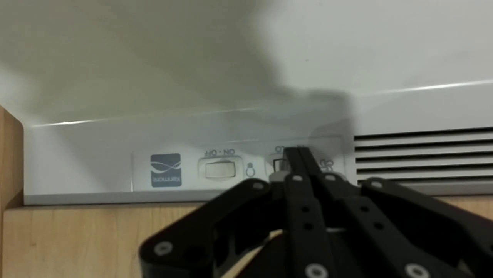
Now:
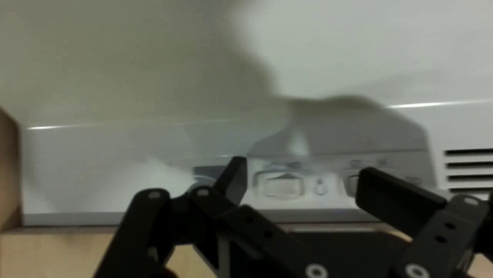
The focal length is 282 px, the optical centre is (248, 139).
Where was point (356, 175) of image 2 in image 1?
[279, 159]
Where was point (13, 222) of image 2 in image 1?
[16, 202]
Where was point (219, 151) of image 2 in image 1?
[170, 142]
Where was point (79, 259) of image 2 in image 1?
[61, 229]
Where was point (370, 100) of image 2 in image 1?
[285, 95]
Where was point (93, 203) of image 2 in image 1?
[75, 186]
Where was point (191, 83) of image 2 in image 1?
[135, 85]
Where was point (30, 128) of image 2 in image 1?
[30, 127]
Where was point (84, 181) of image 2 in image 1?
[69, 168]
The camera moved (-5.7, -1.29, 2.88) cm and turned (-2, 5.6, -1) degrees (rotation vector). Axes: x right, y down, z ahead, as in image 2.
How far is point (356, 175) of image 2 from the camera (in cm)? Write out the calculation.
Same point in image 1: (279, 159)
Lens distortion: small
Corrected for the turn = (279, 159) rotated by (2, -5.6, 1) degrees = (251, 149)
Shift in x = 251 - 356 = -105 px
Pixels from centre = 251 - 248 = 3 px
Depth = (focal length * move right - pixels from centre * move ahead) / shift = (282 * (-5.7) - 3 * 2.88) / (-105) = (-1607.4 - 8.64) / (-105) = -1616.04 / (-105) = 15.4 cm
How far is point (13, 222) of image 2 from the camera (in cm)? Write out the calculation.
Same point in image 1: (16, 202)
Lens distortion: small
Corrected for the turn = (16, 202) rotated by (2, -5.6, 1) degrees = (-34, 192)
Shift in x = -34 - 13 = -47 px
Pixels from centre = -34 - 248 = -282 px
Depth = (focal length * move right - pixels from centre * move ahead) / shift = (282 * (-5.7) - (-282) * 2.88) / (-47) = (-1607.4 - (-812.16)) / (-47) = -795.24 / (-47) = 16.9 cm
